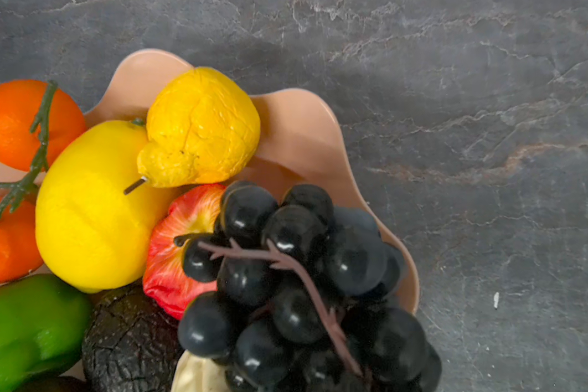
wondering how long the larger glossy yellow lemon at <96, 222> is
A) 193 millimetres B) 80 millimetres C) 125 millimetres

B)

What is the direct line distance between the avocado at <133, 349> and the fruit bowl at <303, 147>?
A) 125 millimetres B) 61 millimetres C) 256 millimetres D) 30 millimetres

A)

